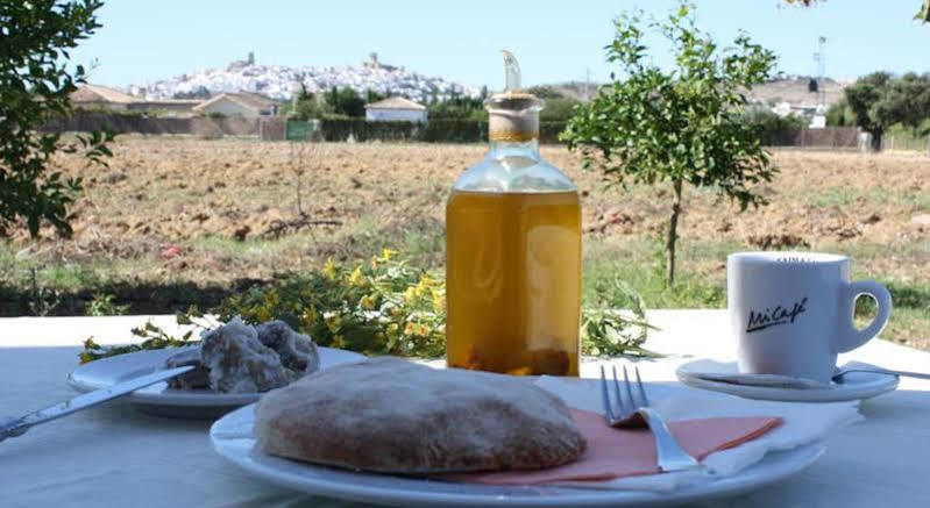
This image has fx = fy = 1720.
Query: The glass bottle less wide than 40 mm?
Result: nope
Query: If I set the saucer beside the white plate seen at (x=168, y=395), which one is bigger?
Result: the white plate
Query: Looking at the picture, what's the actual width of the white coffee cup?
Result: about 84 mm
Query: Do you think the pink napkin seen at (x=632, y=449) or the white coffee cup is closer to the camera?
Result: the pink napkin
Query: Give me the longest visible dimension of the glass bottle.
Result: about 212 mm
